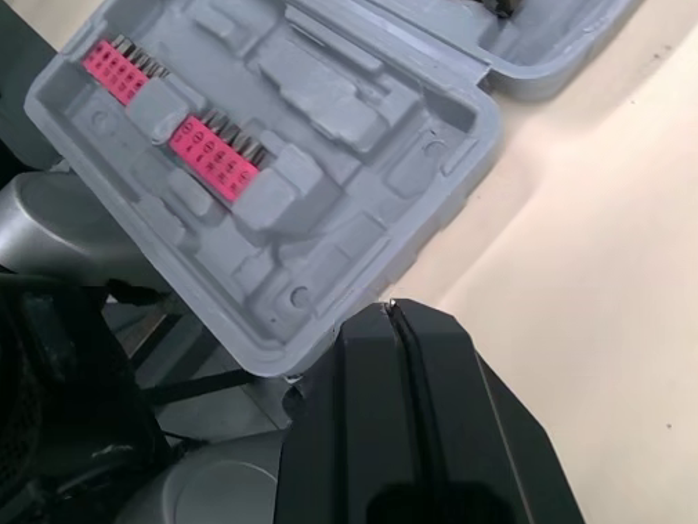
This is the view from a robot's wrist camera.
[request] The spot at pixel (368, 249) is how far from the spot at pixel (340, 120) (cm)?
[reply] approx. 4.9 cm
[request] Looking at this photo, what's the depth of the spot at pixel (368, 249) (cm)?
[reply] approx. 18.6 cm
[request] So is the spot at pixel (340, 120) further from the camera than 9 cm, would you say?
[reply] yes
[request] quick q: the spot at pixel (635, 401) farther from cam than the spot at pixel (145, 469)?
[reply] no
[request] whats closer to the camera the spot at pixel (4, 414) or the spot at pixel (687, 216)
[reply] the spot at pixel (687, 216)
